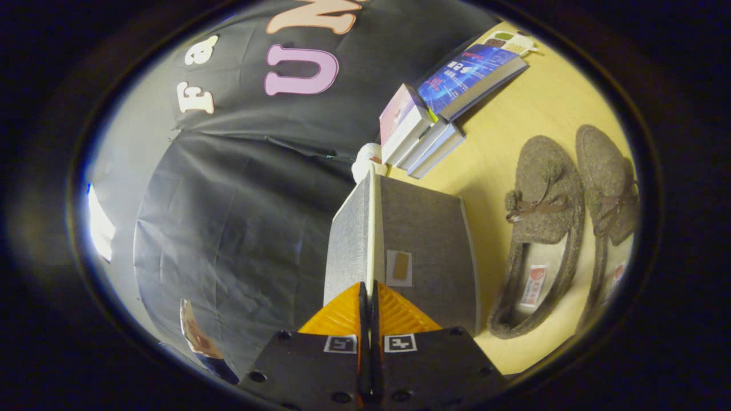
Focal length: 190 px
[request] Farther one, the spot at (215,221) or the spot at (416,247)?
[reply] The spot at (215,221) lies farther out.
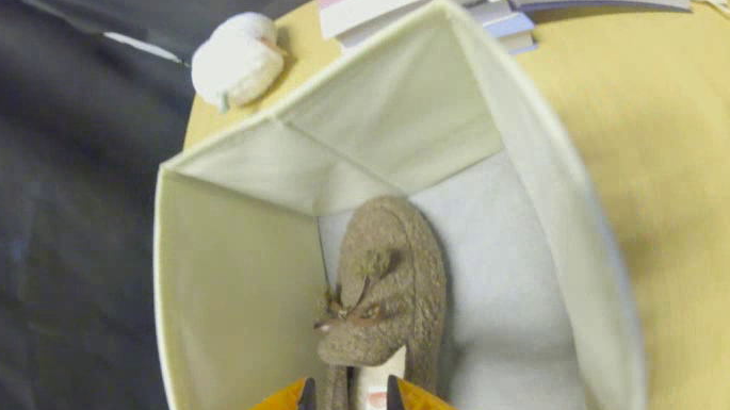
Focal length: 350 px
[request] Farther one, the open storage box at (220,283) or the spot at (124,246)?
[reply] The spot at (124,246) lies farther out.
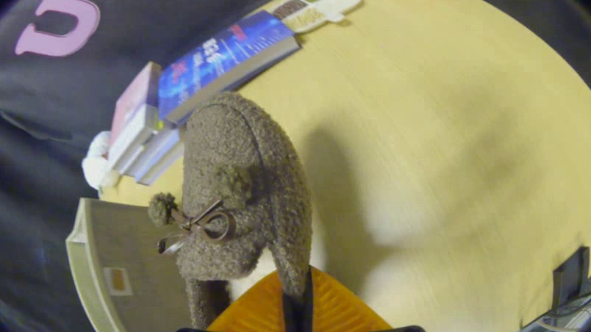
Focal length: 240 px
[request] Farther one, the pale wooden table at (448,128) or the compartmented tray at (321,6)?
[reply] The compartmented tray lies farther out.
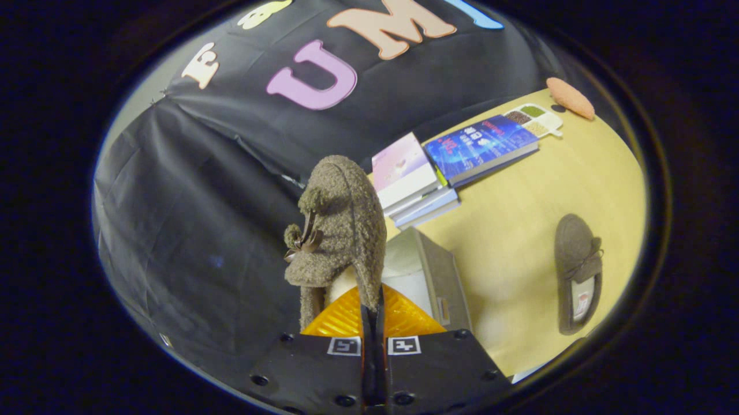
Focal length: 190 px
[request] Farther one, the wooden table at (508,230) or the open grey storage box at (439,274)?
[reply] The wooden table lies farther out.
